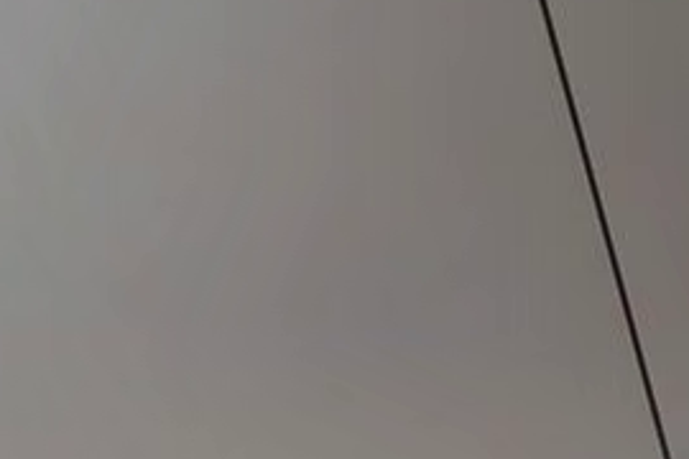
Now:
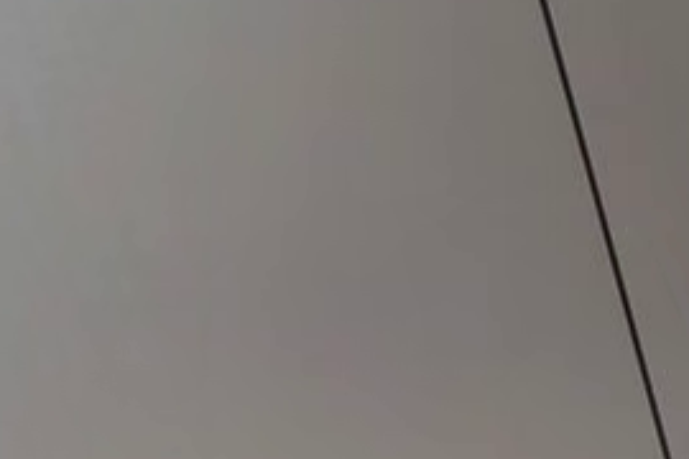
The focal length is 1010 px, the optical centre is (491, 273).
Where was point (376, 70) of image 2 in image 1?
[377, 71]
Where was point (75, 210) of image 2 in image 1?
[77, 212]
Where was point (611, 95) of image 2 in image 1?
[612, 96]
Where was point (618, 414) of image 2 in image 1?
[619, 415]
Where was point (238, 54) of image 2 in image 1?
[240, 56]
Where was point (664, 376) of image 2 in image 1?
[665, 376]
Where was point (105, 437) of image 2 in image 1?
[107, 438]
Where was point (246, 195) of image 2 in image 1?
[247, 196]
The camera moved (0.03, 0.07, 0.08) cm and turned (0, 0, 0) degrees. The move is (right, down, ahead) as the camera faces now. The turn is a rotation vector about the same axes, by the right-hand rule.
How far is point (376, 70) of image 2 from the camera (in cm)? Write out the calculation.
In image 1: (377, 71)
Lens distortion: small
Corrected for the turn = (377, 71) rotated by (0, 0, 0) degrees = (377, 71)
Disparity in x = 377 - 376 = 1 px, too small to triangulate
Depth by eye: about 48.6 cm
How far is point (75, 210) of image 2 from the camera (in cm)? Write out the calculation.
In image 1: (77, 212)
Lens distortion: small
Corrected for the turn = (77, 212) rotated by (0, 0, 0) degrees = (77, 212)
Disparity in x = 77 - 75 = 2 px, too small to triangulate
Depth by eye: about 43.1 cm
